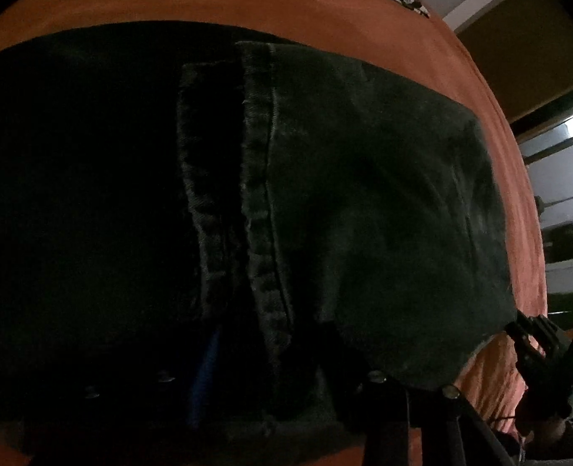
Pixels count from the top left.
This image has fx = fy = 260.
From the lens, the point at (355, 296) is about 153 mm away.
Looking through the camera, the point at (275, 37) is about 162 mm away.
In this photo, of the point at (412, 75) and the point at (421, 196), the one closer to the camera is the point at (421, 196).
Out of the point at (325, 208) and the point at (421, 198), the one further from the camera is the point at (421, 198).
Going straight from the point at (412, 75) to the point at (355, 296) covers 250 mm.
